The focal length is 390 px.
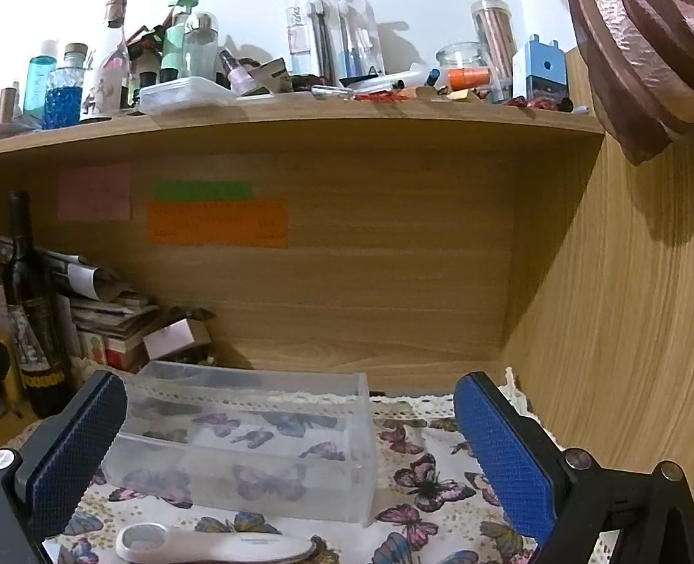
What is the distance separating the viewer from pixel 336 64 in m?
0.44

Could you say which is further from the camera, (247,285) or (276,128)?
(247,285)

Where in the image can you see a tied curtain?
(660,39)

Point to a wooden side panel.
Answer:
(679, 355)

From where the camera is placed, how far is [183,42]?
1.210ft

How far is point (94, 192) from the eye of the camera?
1.640 ft

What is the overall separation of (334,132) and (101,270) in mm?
373

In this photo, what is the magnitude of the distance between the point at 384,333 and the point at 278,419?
0.19 metres

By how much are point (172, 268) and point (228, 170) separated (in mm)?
167

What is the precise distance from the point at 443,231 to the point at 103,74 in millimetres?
459

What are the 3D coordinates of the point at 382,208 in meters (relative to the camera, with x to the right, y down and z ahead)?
(0.049, -0.097, 0.514)

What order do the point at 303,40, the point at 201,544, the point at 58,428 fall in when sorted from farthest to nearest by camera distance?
the point at 303,40, the point at 201,544, the point at 58,428

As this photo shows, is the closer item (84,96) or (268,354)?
(84,96)

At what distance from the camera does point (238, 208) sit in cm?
51.2

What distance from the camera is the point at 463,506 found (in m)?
0.31

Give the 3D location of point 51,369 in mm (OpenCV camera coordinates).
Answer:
(-359, 115, 370)

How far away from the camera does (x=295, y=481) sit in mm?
298

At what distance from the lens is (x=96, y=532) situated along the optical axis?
0.23 m

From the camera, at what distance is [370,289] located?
1.764ft

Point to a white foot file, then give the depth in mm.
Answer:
[212,544], 229 mm
